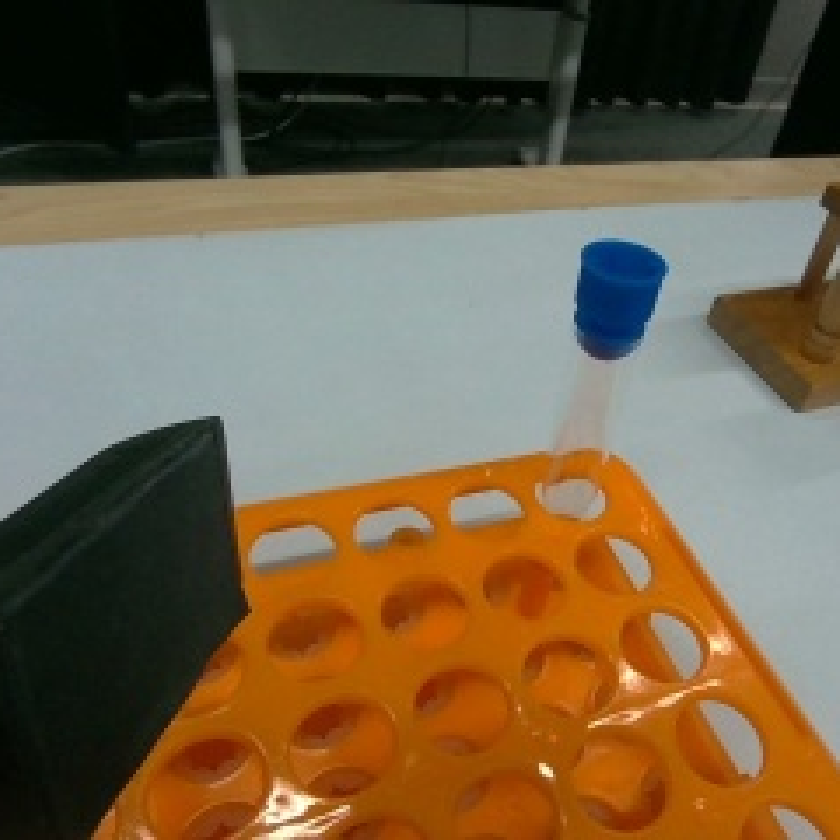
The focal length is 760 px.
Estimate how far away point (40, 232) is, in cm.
35.7
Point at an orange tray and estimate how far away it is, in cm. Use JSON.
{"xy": [491, 673], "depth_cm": 15.0}
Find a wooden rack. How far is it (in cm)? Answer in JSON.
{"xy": [785, 327], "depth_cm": 33.6}
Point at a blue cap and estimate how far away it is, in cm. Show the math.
Position in the image: (624, 271)
Edge pixels: (612, 360), (627, 242)
Size in the image = √((627 − 612)² + (360 − 242)²) = 119 px
Real size ≈ 2.3 cm
Depth = focal length × real size ÷ size in the image = 760 × 2.3 ÷ 119 = 14.7 cm
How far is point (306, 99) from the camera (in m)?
2.04
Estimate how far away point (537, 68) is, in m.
1.80
